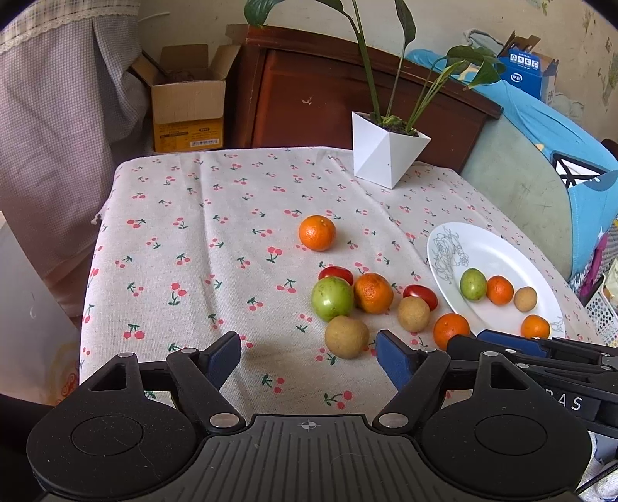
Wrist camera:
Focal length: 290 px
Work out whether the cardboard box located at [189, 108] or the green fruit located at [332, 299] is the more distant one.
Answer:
the cardboard box
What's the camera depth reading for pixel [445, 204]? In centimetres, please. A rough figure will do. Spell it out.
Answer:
forty centimetres
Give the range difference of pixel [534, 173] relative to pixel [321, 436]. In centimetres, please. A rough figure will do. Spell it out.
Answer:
thirty-four centimetres
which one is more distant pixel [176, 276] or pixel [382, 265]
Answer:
pixel [382, 265]
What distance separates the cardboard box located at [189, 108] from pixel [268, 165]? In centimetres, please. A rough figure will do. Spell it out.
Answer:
twenty centimetres
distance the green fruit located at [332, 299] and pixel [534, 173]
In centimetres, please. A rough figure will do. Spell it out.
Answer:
forty-nine centimetres
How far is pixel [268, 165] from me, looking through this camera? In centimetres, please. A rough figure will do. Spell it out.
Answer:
thirty-five centimetres
